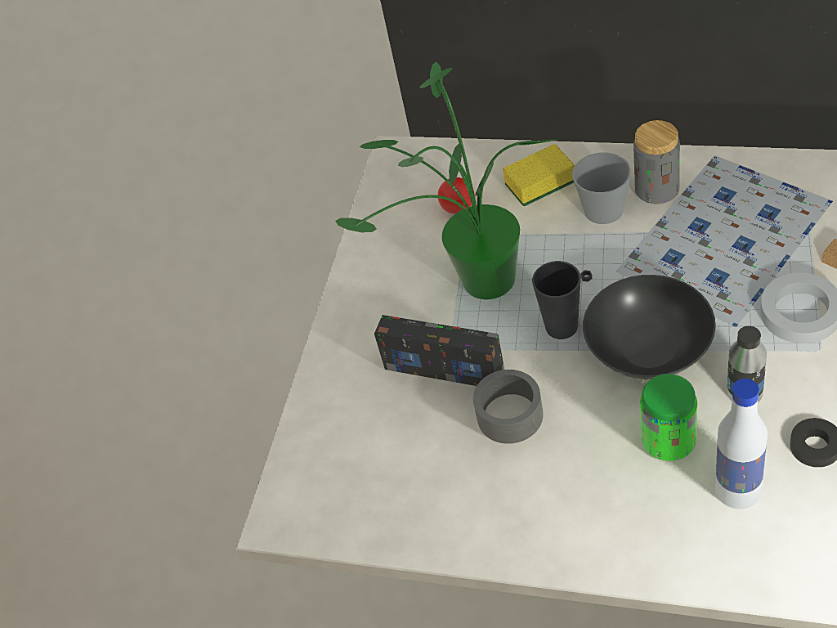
| front-most of the bottle at (741, 449), the surface at (697, 205) | The bottle at (741, 449). |
| the bowl at (649, 326) depth (from camera) | 1.82 m. |
| the surface at (201, 456)-the cup at (602, 179) closer to camera | The cup at (602, 179). |
| the jar at (656, 162) depth estimate | 1.90 m. |
| depth to the surface at (750, 145) | 2.28 m. |
| the surface at (576, 140) distance to camera | 2.37 m. |
| est. distance the jar at (656, 162) to the bowl at (649, 326) | 0.27 m. |
